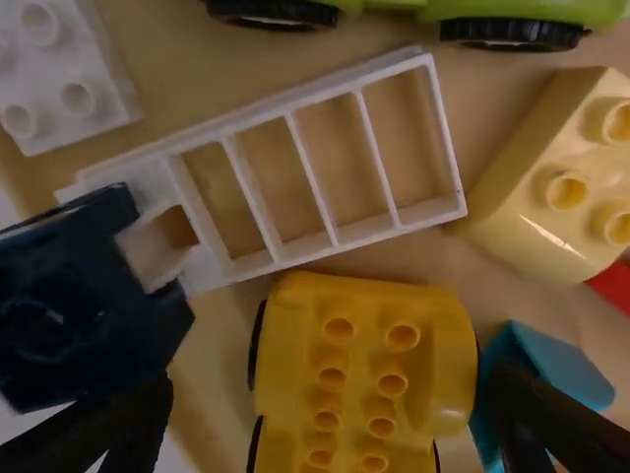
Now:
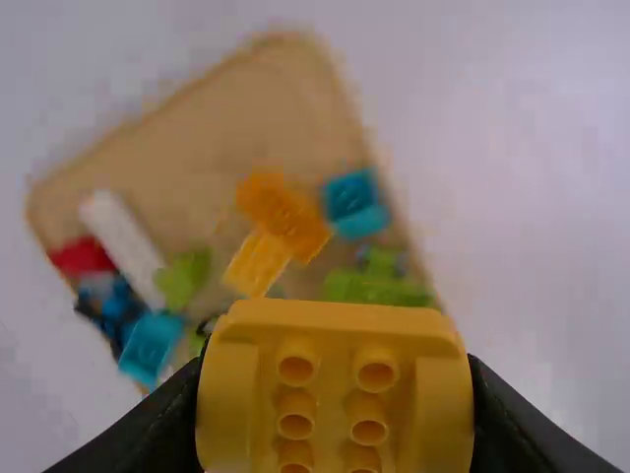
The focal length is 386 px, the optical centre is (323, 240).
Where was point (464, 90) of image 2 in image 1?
out of view
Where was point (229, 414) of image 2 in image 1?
on the gripper
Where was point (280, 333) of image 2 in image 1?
moved
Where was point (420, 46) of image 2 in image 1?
out of view
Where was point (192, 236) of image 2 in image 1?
out of view
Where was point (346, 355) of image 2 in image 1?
moved
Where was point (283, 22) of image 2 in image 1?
out of view
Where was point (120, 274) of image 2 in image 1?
out of view
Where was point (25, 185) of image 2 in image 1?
out of view
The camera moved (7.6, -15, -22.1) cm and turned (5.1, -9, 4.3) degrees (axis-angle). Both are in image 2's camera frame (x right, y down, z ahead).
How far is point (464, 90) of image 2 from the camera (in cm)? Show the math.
In image 1: out of view, so can't triangulate
Estimated depth: about 22.6 cm
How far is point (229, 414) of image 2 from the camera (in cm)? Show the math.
In image 1: it moves with the camera, so can't triangulate
Estimated depth: about 6.5 cm
